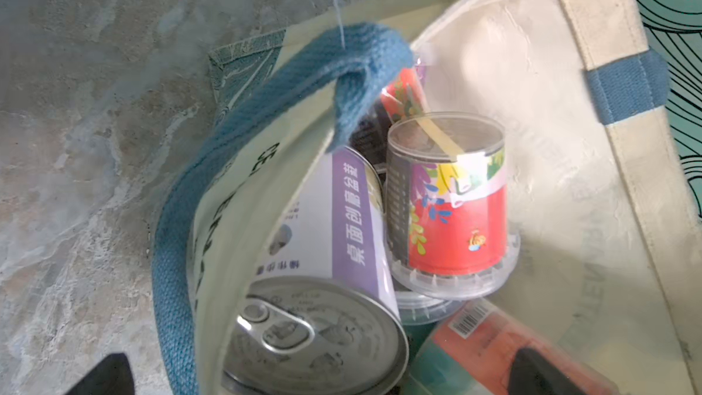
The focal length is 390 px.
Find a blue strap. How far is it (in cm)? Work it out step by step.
Pixel: (630, 82)
Endpoints: (621, 58), (639, 112)
Span in pixels = sqrt((639 - 621)^2 + (112 - 58)^2) = 57 px
Actual span: about 3.9 cm
Depth = focal length * actual span / span in pixels = 390 * 3.9 / 57 = 26.7 cm
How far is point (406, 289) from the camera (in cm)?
19.9
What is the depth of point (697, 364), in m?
0.228
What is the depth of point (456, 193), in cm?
17.6
